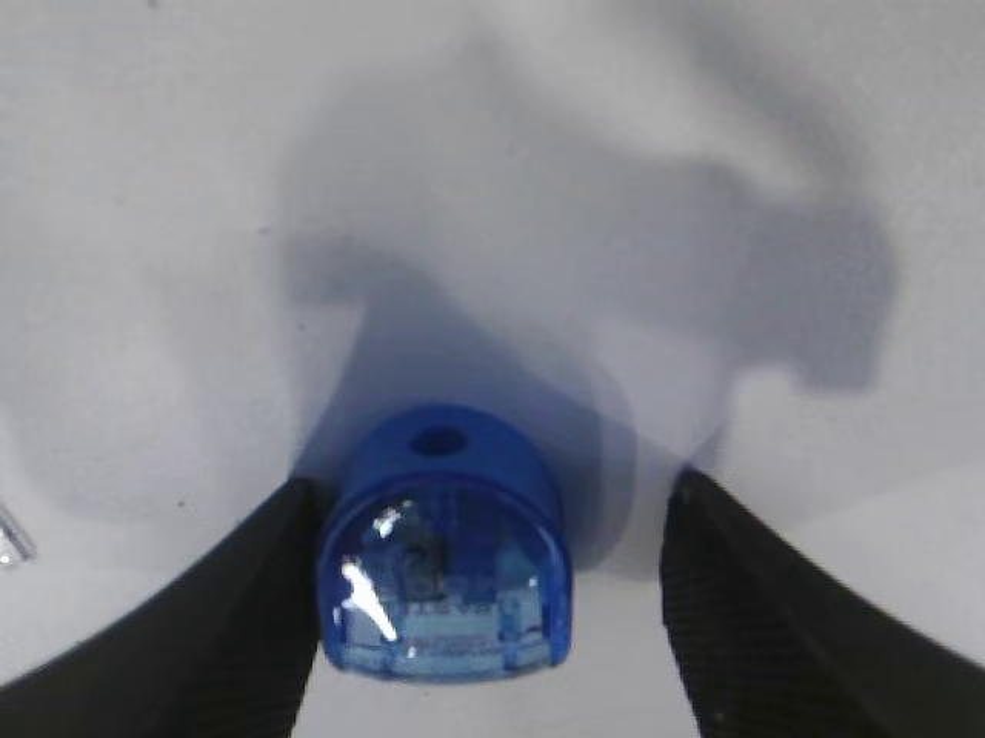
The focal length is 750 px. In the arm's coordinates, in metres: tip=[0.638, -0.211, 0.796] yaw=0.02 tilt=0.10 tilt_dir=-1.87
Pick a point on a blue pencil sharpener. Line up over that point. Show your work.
Blue pencil sharpener: pixel (447, 565)
Where the gripper would land: (487, 498)
Gap right in the picture ≈ -0.005 m
Gap up in the picture ≈ 0.005 m, ignoring height (the point only appears below the landing spot because of the viewpoint)
Picture right, in the arm's axes = (cos(yaw), sin(yaw)) = (cos(0.02), sin(0.02)) = (1.000, 0.020)
Picture up, in the arm's axes = (-sin(yaw), cos(yaw)) = (-0.020, 1.000)
Move = gap right × picture right + gap up × picture up = -0.005 × (1.000, 0.020) + 0.005 × (-0.020, 1.000) = (-0.005, 0.005) m
New position = tip + move = (0.638, -0.211) + (-0.005, 0.005) = (0.633, -0.206) m
Distance to move = √((-0.005)² + 0.005²) = 0.007 m
Already lined up (within 0.02 m)? 0.007 < 0.02, so yes
